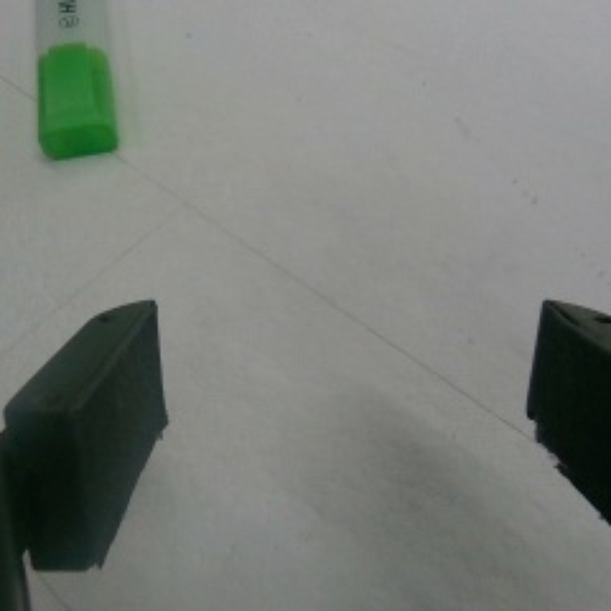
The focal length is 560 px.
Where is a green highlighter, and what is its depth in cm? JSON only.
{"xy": [77, 126], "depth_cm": 17.3}
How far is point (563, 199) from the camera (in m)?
0.177
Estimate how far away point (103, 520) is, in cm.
7.2
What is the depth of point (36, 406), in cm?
6.5
